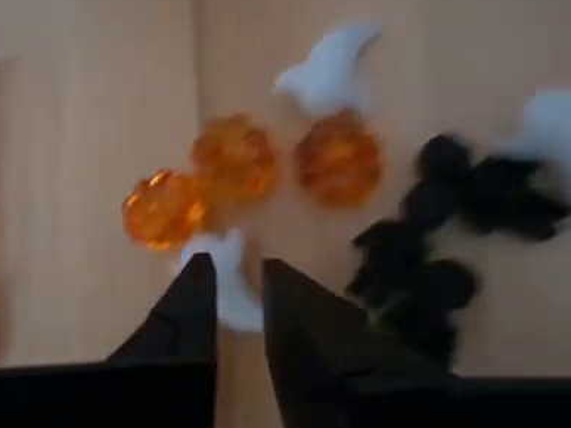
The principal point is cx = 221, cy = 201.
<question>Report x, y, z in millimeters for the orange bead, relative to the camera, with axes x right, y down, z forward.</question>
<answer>[-14, 2, 131]</answer>
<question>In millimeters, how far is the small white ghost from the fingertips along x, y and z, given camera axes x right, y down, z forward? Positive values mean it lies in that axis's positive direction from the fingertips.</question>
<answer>[-8, -3, 19]</answer>
